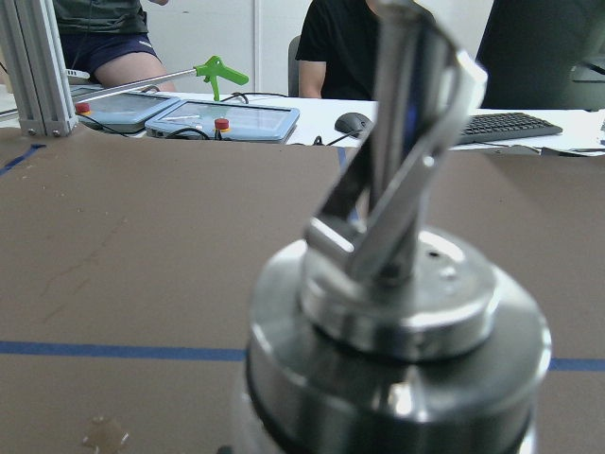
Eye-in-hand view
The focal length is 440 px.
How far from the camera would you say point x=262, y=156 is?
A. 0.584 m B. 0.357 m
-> A
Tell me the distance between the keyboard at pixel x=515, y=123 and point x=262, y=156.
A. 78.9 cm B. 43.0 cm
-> A
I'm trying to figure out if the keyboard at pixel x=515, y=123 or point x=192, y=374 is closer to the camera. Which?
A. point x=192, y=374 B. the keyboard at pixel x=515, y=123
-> A
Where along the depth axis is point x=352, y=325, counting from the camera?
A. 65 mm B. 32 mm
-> A
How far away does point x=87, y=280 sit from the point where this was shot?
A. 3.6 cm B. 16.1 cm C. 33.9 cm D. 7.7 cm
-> C
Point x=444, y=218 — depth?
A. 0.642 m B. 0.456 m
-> B
